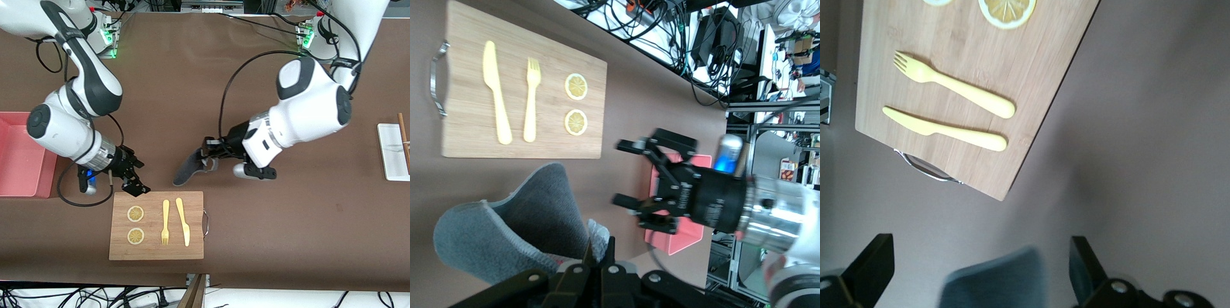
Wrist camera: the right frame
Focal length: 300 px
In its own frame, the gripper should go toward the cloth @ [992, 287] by 0.001 metres to the right and 0.085 metres down.
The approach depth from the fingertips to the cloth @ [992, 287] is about 0.087 metres.
